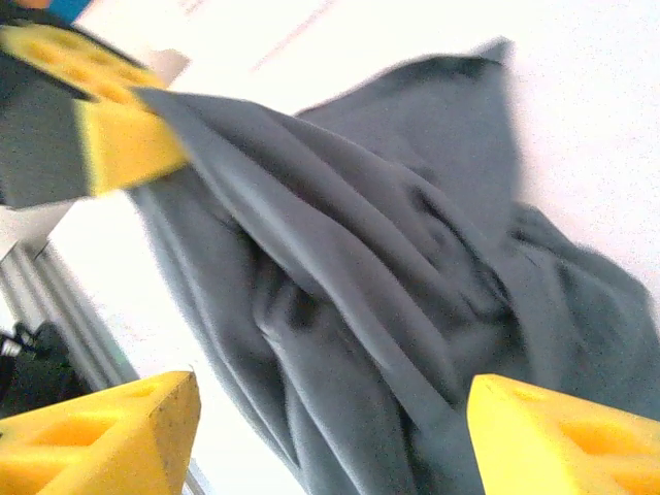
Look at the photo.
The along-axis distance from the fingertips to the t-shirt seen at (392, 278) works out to 8 cm.
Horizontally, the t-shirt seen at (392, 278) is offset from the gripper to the right.
